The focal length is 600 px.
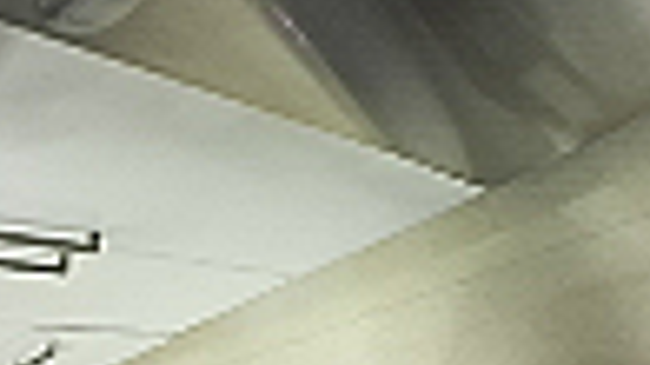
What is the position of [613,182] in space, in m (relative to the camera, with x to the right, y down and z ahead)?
(0.441, 0.000, 0.890)

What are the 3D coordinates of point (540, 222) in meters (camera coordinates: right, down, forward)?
(0.355, 0.066, 0.964)

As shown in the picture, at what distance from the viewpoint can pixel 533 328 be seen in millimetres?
932

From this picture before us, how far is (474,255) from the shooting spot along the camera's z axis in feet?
3.44

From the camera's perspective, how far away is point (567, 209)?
0.94 metres

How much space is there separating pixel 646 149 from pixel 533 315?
30.9 centimetres

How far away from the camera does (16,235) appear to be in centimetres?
89.3

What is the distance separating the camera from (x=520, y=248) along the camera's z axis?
980 millimetres

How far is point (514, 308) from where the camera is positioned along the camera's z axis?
0.97m

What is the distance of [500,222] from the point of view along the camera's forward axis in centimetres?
102.1

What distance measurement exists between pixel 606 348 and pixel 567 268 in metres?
0.13

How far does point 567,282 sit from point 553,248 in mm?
58

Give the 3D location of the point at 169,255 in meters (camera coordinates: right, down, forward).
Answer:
(-0.271, 0.128, 1.063)

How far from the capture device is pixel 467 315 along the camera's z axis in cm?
103.0

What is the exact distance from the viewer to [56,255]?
39.65 inches
